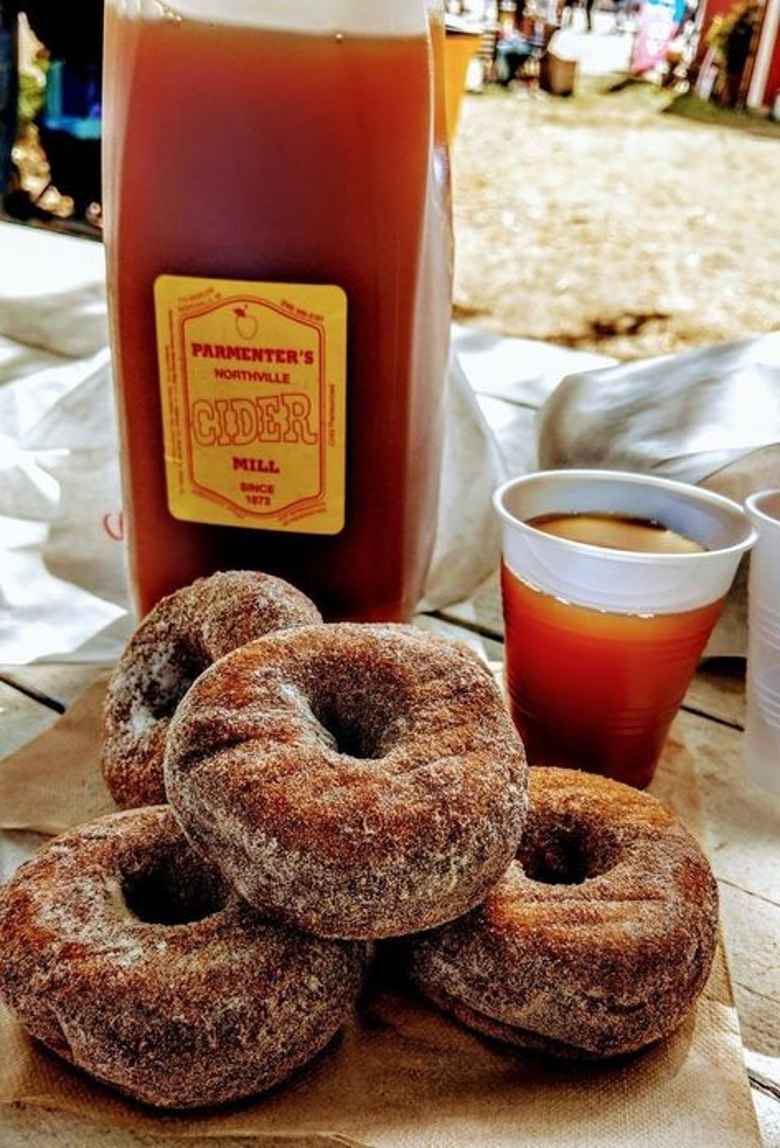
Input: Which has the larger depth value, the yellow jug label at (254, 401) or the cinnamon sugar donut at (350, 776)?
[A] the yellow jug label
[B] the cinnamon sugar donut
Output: A
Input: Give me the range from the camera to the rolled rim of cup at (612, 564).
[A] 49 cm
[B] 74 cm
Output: A
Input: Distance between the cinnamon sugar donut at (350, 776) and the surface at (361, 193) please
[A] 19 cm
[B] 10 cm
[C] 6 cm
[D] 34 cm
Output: A
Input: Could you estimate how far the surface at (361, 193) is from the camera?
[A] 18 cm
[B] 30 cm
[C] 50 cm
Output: C
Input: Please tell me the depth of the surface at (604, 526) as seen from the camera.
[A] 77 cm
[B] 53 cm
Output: B
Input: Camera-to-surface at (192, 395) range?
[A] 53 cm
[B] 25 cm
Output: A
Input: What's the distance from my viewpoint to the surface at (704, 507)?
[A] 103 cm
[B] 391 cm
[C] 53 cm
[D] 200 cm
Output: C
